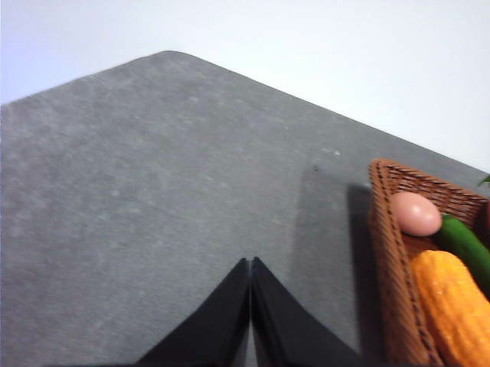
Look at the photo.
- required end effector move to reach the brown wicker basket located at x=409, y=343: 0.089 m right, 0.083 m down, 0.049 m forward
- the egg left or right of hand: right
